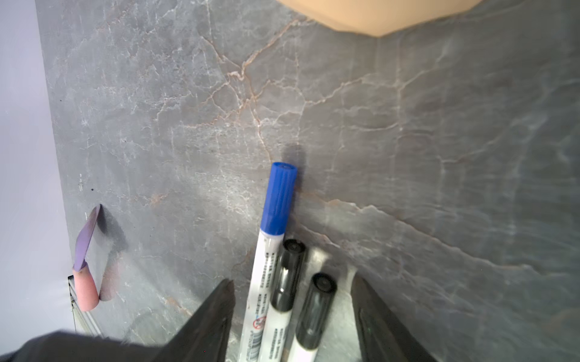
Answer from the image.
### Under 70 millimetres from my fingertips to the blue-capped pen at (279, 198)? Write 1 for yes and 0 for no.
1

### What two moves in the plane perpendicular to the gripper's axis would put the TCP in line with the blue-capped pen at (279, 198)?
left 6 millimetres; up 33 millimetres

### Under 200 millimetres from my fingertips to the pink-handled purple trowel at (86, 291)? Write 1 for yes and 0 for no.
0

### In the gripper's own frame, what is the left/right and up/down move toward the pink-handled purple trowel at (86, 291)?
left 338 millimetres; down 225 millimetres

